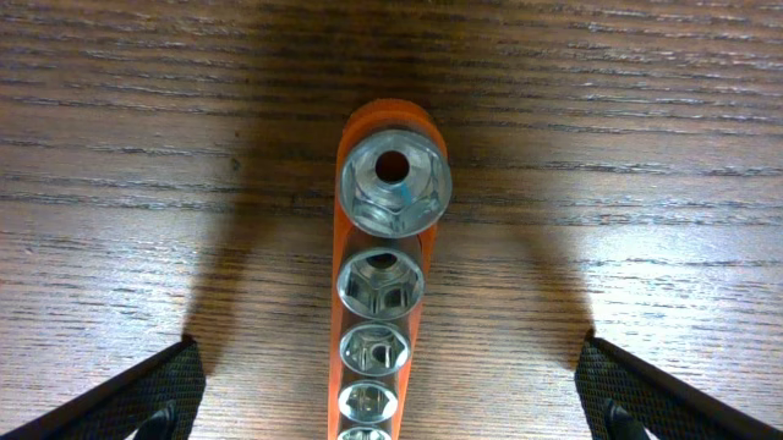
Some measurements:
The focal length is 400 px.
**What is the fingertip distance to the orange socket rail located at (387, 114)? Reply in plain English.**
The orange socket rail located at (387, 114) sits 2.4 in from the gripper's fingertips.

